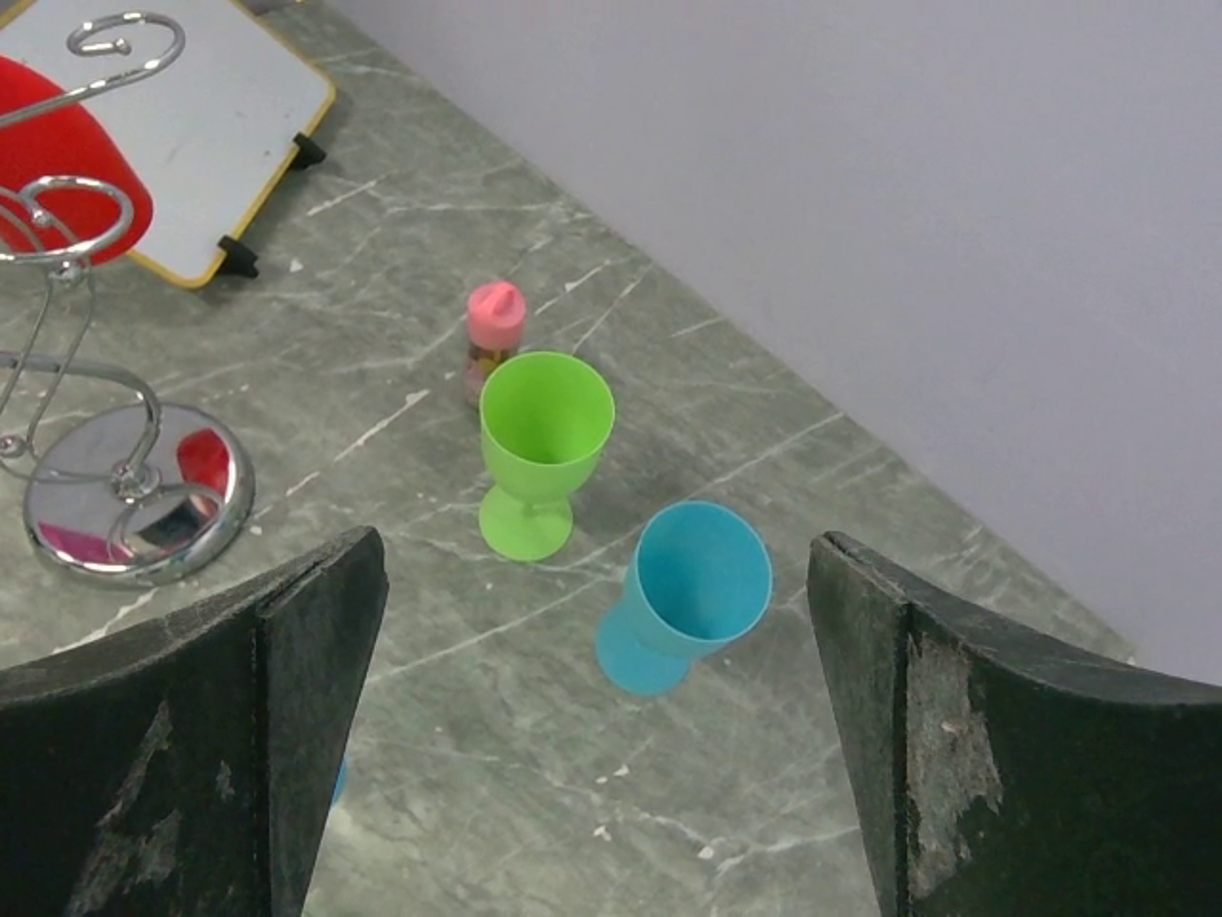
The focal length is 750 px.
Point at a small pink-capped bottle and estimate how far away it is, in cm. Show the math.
Pixel: (499, 304)
Opposite edges: (470, 342), (519, 345)
Size in pixels = √((519 - 470)² + (345 - 342)²) = 49 px
Actual size ≈ 3.7 cm
Depth = focal length · actual size / size in pixels = 750 · 3.7 / 49 = 56.6 cm
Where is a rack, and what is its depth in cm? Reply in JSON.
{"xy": [142, 491], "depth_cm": 52.4}
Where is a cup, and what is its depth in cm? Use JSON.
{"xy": [697, 581], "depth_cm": 49.3}
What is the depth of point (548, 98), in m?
0.73
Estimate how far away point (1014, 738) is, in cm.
7.5
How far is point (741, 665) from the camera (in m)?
0.58
